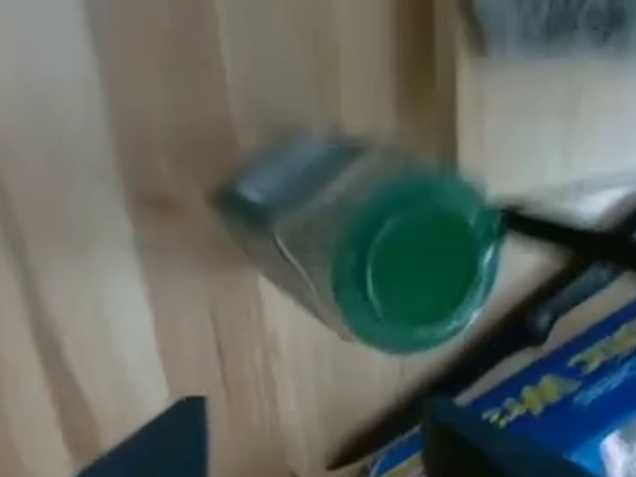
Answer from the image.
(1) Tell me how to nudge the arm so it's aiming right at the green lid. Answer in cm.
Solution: 2.6cm to the right and 2.0cm up to line up with the green lid.
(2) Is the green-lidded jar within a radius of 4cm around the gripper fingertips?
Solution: no
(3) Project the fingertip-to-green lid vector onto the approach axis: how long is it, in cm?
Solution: About 4.5cm.
